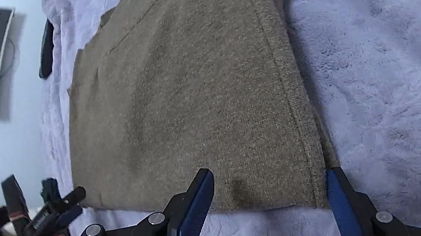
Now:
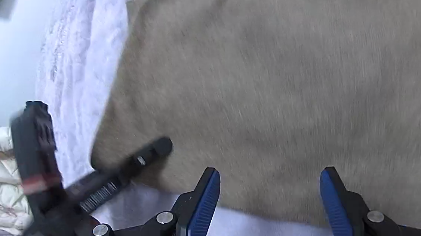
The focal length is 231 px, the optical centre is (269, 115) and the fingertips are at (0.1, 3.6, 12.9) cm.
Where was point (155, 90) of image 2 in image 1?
[86, 145]
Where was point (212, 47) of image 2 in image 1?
[98, 107]
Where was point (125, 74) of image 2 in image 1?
[72, 142]
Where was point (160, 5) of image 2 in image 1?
[79, 88]
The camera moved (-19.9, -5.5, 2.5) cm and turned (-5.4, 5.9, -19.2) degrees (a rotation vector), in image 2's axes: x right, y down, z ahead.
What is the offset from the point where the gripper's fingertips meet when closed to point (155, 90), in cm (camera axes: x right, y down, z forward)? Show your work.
Match in image 1: (86, 145)
Lens distortion: too large to triangulate
Depth ≈ 23.0 cm
Right of the camera ≈ -12.5 cm
Down from the camera ≈ -2.7 cm
From the fingertips = (right, down, depth) - fingertips = (-12.5, -2.7, 23.0) - (0.1, 3.6, 12.9) = (-12.6, -6.3, 10.1) cm
Is that point where the fingertips would close? no
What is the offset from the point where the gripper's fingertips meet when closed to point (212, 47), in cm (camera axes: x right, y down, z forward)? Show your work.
Match in image 1: (98, 107)
Lens distortion: too large to triangulate
Depth ≈ 20.8 cm
Right of the camera ≈ -5.4 cm
Down from the camera ≈ -6.4 cm
From the fingertips = (right, down, depth) - fingertips = (-5.4, -6.4, 20.8) - (0.1, 3.6, 12.9) = (-5.5, -10.0, 7.9) cm
Is that point where the fingertips would close? no
